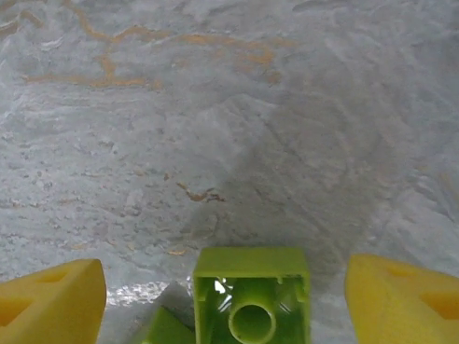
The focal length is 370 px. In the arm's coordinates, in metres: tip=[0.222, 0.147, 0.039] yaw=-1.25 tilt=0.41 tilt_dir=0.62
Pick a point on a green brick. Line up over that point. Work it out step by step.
Green brick: at (251, 304)
Spot straight below the gripper: (230, 257)
Gap right in the picture ~ 0.006 m
Gap up in the picture ~ -0.011 m
Picture right, in the arm's axes = (cos(yaw), sin(yaw)) = (cos(-1.25), sin(-1.25)) = (0.315, -0.949)
Picture up, in the arm's axes = (-sin(yaw), cos(yaw)) = (0.949, 0.315)
Move = gap right * picture right + gap up * picture up = 0.006 * (0.315, -0.949) + (-0.011) * (0.949, 0.315) = (-0.009, -0.009) m
New position = tip + move = (0.222, 0.147) + (-0.009, -0.009) = (0.213, 0.138) m
Distance to move = sqrt((-0.009)**2 + (-0.009)**2) = 0.013 m
Lined up already (within 0.02 m)? 0.013 < 0.02, so yes
